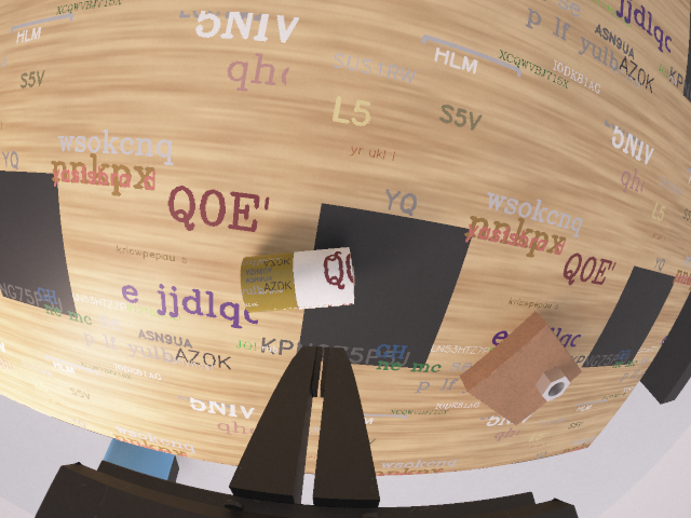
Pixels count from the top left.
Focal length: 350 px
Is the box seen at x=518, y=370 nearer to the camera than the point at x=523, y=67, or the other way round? point at x=523, y=67
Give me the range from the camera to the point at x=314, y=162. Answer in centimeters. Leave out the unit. 18.6
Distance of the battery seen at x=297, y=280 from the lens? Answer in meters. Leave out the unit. 0.181
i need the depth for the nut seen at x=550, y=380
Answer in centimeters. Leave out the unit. 23.8
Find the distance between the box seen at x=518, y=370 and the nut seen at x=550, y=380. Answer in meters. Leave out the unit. 0.032
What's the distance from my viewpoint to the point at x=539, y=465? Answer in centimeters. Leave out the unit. 181.3
